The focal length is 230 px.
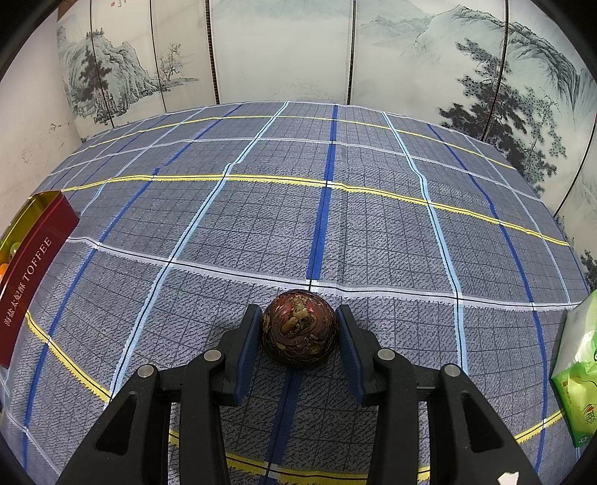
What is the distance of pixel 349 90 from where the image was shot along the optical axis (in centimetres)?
62.6

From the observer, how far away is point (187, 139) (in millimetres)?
306

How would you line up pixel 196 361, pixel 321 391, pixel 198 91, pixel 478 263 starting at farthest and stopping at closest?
1. pixel 198 91
2. pixel 478 263
3. pixel 321 391
4. pixel 196 361

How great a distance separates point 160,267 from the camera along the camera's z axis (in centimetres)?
14.9

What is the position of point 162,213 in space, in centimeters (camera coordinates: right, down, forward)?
(-12.7, -3.7, 18.8)

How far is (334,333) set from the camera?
10.3cm

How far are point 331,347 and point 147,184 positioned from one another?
0.264 metres

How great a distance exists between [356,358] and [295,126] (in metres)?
0.337

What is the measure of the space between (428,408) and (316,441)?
0.056m

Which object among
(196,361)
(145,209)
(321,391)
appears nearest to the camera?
(196,361)

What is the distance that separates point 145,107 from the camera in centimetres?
88.8

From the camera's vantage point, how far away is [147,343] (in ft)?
0.368

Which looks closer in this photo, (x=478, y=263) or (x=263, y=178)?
(x=478, y=263)

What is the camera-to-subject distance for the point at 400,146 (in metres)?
0.282

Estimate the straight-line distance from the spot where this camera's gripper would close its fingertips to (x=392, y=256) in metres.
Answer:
0.079

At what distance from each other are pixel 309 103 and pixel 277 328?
1.551ft

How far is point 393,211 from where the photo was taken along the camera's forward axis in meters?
0.185

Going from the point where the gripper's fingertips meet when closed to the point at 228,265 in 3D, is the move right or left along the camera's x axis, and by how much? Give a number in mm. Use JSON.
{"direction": "left", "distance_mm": 47}

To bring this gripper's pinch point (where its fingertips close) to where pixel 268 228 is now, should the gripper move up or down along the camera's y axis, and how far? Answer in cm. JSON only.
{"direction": "up", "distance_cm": 5.5}

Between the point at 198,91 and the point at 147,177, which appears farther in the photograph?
the point at 198,91

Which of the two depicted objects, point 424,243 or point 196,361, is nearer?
point 196,361

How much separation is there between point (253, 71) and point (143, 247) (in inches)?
30.81

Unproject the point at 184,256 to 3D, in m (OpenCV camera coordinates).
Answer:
(-0.084, 0.002, 0.156)

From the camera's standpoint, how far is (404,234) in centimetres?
16.8

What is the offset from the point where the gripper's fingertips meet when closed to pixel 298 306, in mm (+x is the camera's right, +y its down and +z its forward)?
(0, -12, -27)

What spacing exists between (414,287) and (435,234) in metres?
0.064

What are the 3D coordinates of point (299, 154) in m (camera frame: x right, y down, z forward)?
(0.003, -0.116, 0.251)
